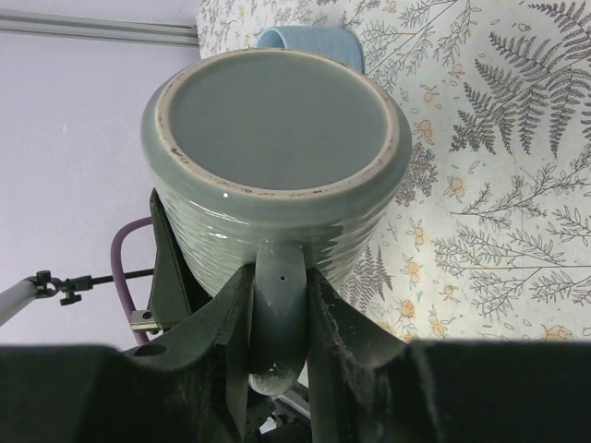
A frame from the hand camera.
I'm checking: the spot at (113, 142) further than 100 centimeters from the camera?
no
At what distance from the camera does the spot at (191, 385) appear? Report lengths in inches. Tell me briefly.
The spot at (191, 385) lies at roughly 2.0 inches from the camera.
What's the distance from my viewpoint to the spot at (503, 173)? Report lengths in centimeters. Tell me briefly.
The distance from the camera to the spot at (503, 173) is 29.8 centimeters.
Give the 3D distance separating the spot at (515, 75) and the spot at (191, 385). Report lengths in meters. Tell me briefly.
The spot at (515, 75) and the spot at (191, 385) are 0.310 meters apart.
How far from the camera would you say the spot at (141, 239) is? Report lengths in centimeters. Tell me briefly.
Along the camera's viewing axis, the spot at (141, 239) is 80.8 centimeters out.
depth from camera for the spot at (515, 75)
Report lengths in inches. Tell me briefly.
The spot at (515, 75) appears at a camera distance of 11.1 inches.
